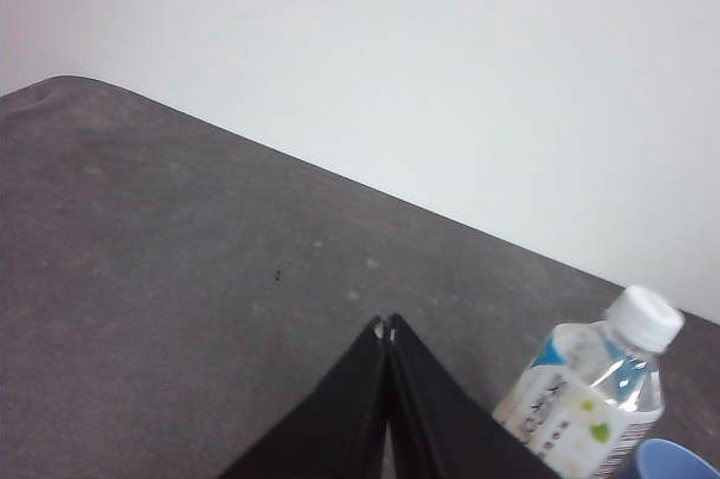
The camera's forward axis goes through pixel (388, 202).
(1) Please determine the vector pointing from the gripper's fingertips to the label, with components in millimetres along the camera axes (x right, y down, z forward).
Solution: (86, 77, 146)
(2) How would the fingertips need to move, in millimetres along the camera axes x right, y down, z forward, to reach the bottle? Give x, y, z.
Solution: (94, 66, 139)
